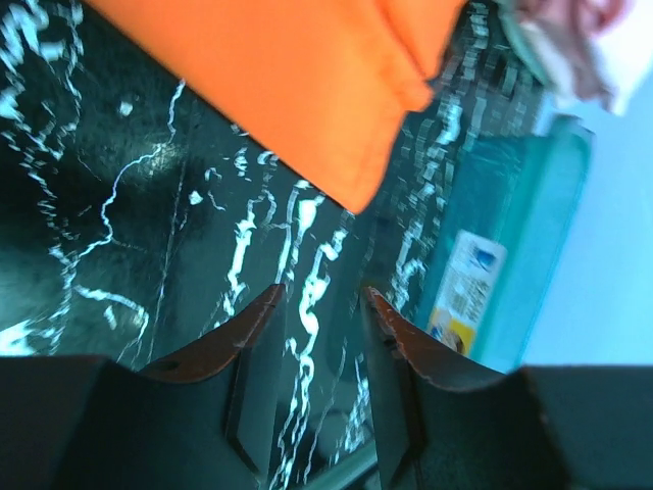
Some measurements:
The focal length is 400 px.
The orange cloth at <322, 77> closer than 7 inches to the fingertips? yes
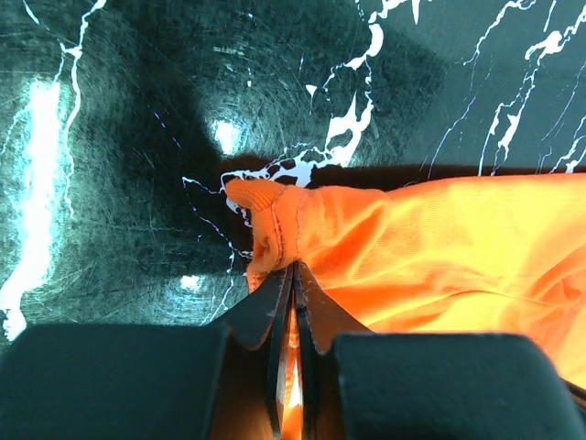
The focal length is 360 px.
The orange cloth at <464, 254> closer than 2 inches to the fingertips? no
